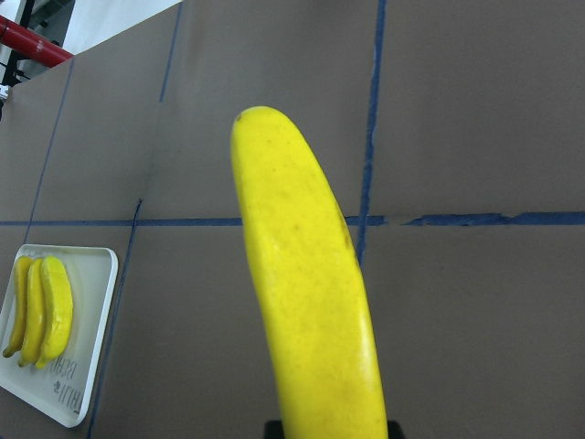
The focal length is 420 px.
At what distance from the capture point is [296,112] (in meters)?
0.51

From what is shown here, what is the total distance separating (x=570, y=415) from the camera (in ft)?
0.94

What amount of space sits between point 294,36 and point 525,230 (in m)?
0.37

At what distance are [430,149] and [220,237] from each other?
0.910ft

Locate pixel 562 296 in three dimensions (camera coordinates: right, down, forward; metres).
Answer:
(0.195, 0.057, 0.306)

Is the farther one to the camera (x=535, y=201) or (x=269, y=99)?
(x=269, y=99)

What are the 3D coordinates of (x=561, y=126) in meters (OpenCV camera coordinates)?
(0.212, -0.072, 0.334)

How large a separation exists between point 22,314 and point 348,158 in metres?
0.67

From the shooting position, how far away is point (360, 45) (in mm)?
477

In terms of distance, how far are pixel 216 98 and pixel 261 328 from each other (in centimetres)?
34.2

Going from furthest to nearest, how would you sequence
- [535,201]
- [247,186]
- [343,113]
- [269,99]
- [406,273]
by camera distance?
[269,99], [343,113], [406,273], [535,201], [247,186]

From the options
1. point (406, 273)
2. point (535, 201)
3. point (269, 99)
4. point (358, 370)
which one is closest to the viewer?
point (358, 370)

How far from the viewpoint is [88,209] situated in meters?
0.77

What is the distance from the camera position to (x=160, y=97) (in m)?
0.71

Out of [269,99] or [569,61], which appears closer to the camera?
[569,61]

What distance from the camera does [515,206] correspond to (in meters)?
0.34

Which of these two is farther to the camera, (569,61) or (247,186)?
(569,61)

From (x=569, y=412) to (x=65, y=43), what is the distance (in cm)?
152.5

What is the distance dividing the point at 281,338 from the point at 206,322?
42.6cm

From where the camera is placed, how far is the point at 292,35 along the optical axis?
550mm

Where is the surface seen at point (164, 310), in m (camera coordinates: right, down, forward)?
(-0.173, 0.125, 0.570)

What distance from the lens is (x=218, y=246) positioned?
21.15 inches

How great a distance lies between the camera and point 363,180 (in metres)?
0.43
